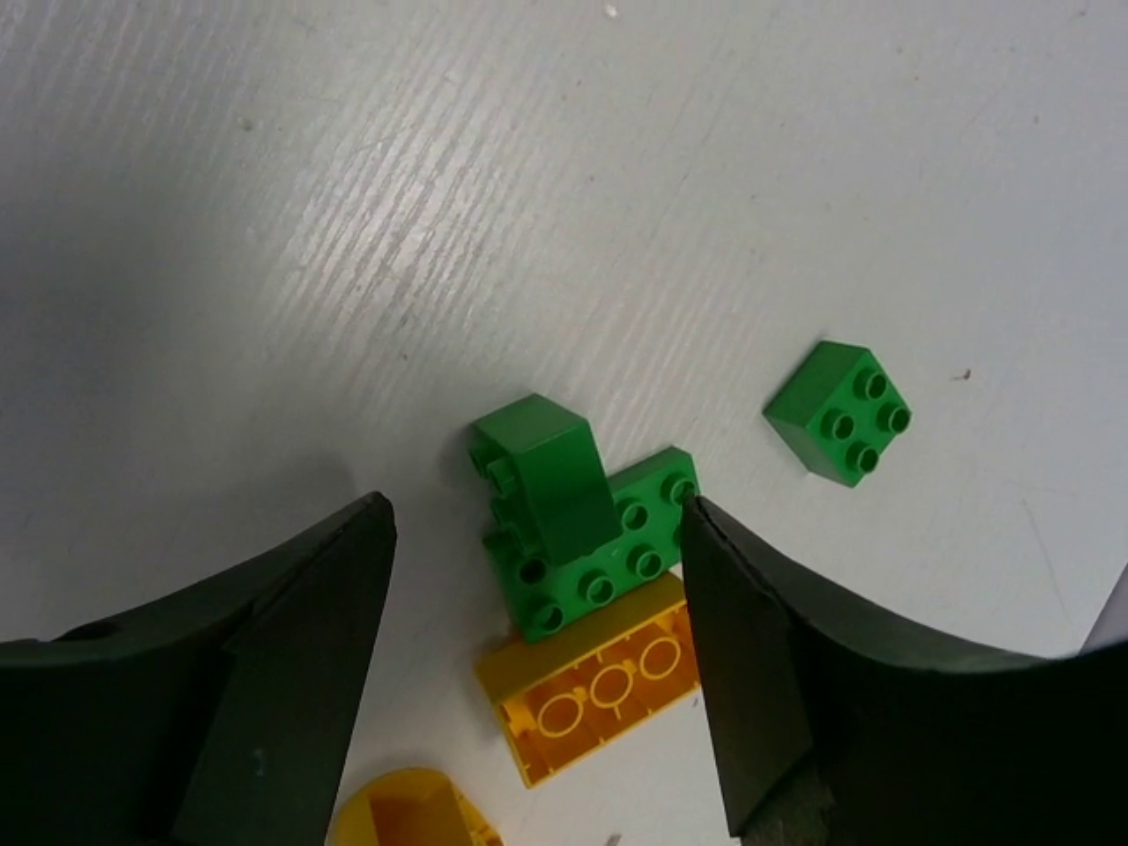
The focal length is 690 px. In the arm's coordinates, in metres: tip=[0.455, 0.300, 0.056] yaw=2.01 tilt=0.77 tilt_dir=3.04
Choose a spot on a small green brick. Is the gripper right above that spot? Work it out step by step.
Small green brick: pixel (534, 450)
Where the gripper would land: (522, 500)
Gap right in the picture ≈ 0.003 m
Gap up in the picture ≈ 0.011 m
Picture right, in the arm's axes = (cos(yaw), sin(yaw)) = (cos(2.01), sin(2.01)) = (-0.425, 0.905)
Picture up, in the arm's axes = (-sin(yaw), cos(yaw)) = (-0.905, -0.425)
Move = gap right × picture right + gap up × picture up = 0.003 × (-0.425, 0.905) + 0.011 × (-0.905, -0.425) = (-0.011, -0.002) m
Goal = tip + move = (0.455, 0.300) + (-0.011, -0.002) = (0.444, 0.298) m
Length of the move = √((-0.011)² + (-0.002)²) = 0.011 m
Lined up (within 0.02 m)? 0.011 < 0.02, so yes
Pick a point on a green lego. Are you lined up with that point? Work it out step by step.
Green lego: pixel (839, 409)
Where the gripper would land: (522, 500)
Gap right in the picture ≈ 0.102 m
Gap up in the picture ≈ 0.011 m
Picture right, in the arm's axes = (cos(yaw), sin(yaw)) = (cos(2.01), sin(2.01)) = (-0.425, 0.905)
Picture up, in the arm's axes = (-sin(yaw), cos(yaw)) = (-0.905, -0.425)
Move = gap right × picture right + gap up × picture up = 0.102 × (-0.425, 0.905) + 0.011 × (-0.905, -0.425) = (-0.053, 0.088) m
Goal = tip + move = (0.455, 0.300) + (-0.053, 0.088) = (0.402, 0.388) m
Length of the move = √((-0.053)² + 0.088²) = 0.103 m
Lined up (within 0.02 m)? 0.103 ≥ 0.02, so no
